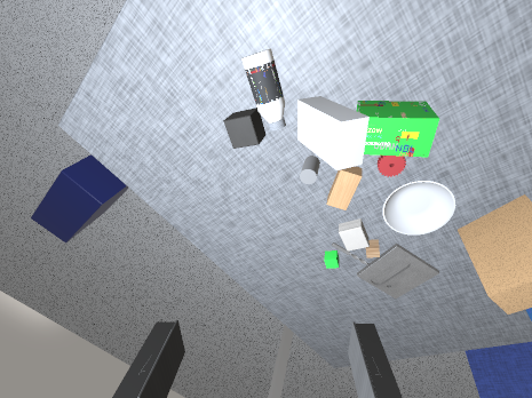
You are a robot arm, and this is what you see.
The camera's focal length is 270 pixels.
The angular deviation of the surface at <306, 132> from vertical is 34°.
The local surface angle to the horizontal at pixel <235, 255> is 0°.
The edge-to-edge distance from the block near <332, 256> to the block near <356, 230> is 3.6 cm.
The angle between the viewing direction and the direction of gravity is 37°.
